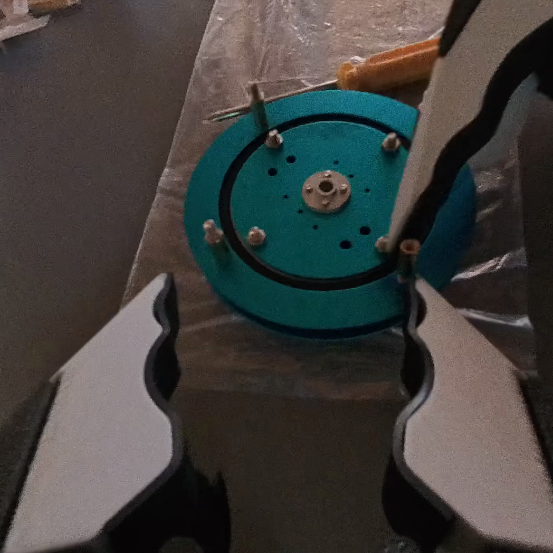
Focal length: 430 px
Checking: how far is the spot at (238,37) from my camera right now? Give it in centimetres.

27.0

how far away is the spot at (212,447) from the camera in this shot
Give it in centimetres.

16.2

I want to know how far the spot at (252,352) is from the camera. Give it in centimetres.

17.8

